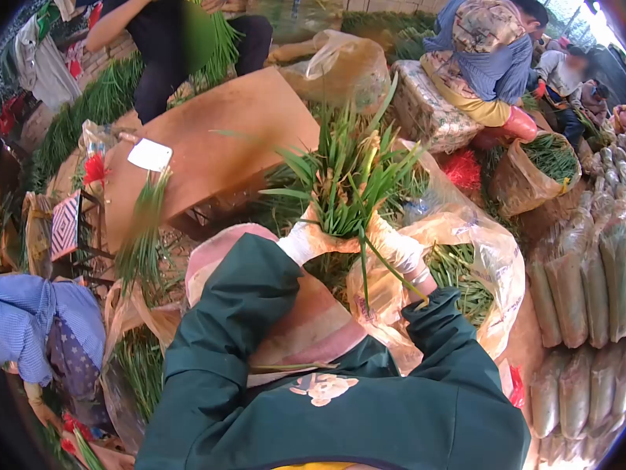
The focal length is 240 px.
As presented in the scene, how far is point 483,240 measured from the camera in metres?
0.448

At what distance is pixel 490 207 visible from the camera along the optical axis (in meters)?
0.959

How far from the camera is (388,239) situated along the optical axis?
37.7 cm

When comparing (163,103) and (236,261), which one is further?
(163,103)

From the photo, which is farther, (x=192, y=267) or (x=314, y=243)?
(x=192, y=267)

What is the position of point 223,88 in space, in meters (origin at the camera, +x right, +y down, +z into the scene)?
(-0.291, -0.475, 0.637)

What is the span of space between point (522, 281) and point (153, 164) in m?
1.076

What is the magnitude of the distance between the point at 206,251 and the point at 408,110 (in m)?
1.058

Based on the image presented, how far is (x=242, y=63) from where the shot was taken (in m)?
0.808

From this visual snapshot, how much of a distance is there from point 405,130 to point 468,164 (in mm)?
368

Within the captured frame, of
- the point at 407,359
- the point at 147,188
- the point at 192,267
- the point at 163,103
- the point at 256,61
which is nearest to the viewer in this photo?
the point at 192,267

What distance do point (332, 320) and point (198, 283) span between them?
0.266 meters

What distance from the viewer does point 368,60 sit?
0.768 metres

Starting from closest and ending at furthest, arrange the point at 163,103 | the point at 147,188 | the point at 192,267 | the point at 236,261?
the point at 236,261, the point at 192,267, the point at 147,188, the point at 163,103

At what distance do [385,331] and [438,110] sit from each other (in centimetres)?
88.9

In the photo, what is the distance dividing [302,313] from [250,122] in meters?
0.503

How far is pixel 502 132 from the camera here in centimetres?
80.0

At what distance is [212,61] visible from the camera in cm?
63.7

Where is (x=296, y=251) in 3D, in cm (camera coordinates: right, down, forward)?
(-2.6, 2.6, 39.0)

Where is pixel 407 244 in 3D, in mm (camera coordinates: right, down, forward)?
(154, 16, 374)

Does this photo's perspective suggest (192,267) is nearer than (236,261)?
No

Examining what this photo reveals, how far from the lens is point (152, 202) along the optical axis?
0.498m

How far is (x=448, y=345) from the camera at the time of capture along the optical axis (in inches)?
12.40
